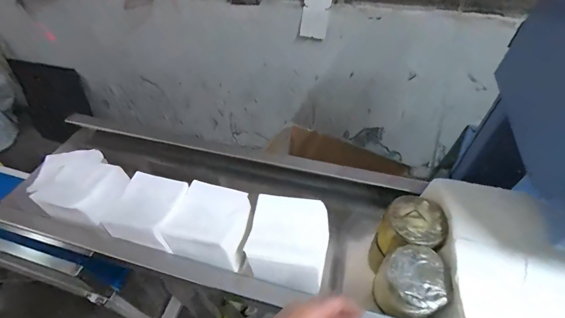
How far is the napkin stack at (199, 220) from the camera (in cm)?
53.1
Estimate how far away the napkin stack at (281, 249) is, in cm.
50.9
